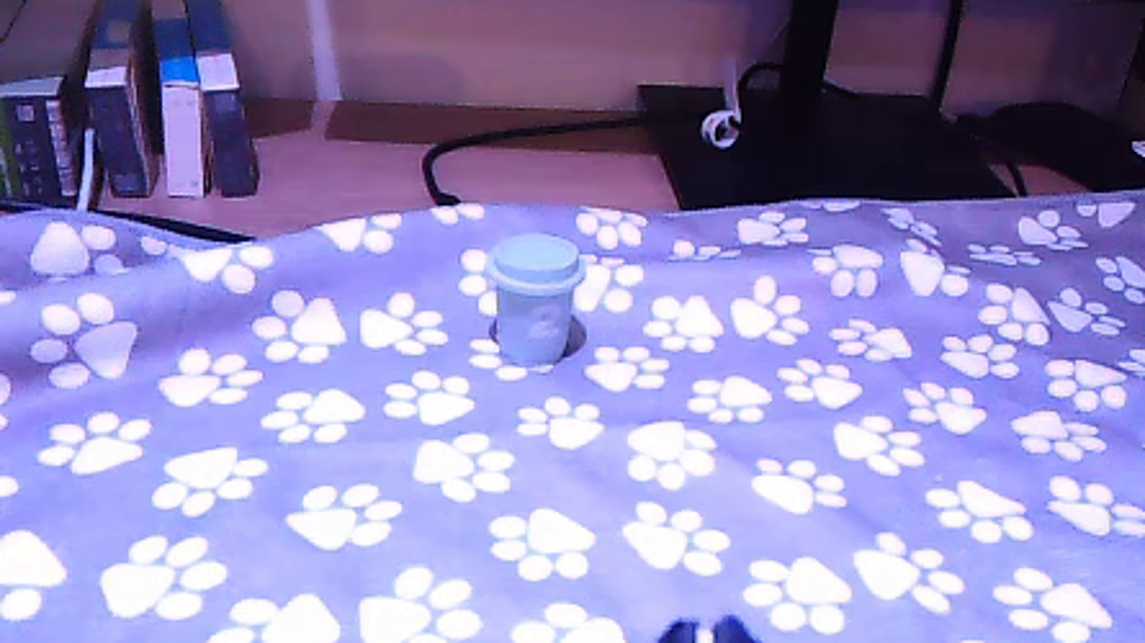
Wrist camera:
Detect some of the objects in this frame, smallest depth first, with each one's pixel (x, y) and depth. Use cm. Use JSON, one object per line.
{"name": "small light blue container", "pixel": [536, 276], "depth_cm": 38.7}
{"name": "small book", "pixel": [183, 142], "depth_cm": 51.2}

